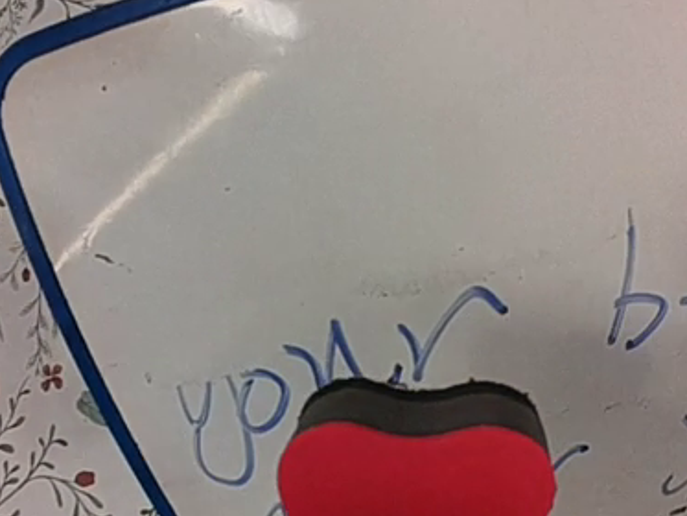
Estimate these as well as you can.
**Question:** For point (15,417) and the red eraser at (411,498), which is farther from the camera?
**Answer:** point (15,417)

**Question:** Check the photo: how much farther is point (192,281) than point (523,24), in mm?
**Answer:** 27

**Question:** Distance of point (593,17) from the lens, in mm?
**Answer:** 123

**Question:** Let me know the depth of point (336,457). Report lengths in mm.
**Answer:** 81

**Question:** Guess how far point (654,485) is from the lens. Report lengths in mm.
**Answer:** 176

**Question:** If I drew a straight line from point (654,485) to the red eraser at (411,498), how long would it be, in mm?
**Answer:** 138

**Question:** What's the range from the camera to point (529,107), in mm?
**Answer:** 132

**Question:** Please compute the straight-line distance between point (523,24) and point (15,417). Report lengths in mm.
**Answer:** 288

